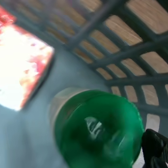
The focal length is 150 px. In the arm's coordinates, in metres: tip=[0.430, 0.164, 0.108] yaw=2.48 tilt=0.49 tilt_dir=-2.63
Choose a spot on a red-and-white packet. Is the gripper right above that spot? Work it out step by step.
Red-and-white packet: at (13, 65)
Going straight down, the gripper lands at: (49, 111)
Error right in the image: about -0.040 m
Error up in the image: about 0.051 m
Image right, in the arm's axes = (cos(yaw), sin(yaw)) = (cos(2.48), sin(2.48)) = (-0.789, 0.614)
Image up, in the arm's axes = (-sin(yaw), cos(yaw)) = (-0.614, -0.789)
Move = error right * image right + error up * image up = -0.040 * (-0.789, 0.614) + 0.051 * (-0.614, -0.789) = (0.000, -0.065) m
Target = tip + move = (0.430, 0.164) + (0.000, -0.065) = (0.430, 0.099) m
Distance to move = sqrt(0.000^2 + (-0.065)^2) = 0.065 m
Lined up (within 0.02 m)? 0.065 >= 0.02, so no
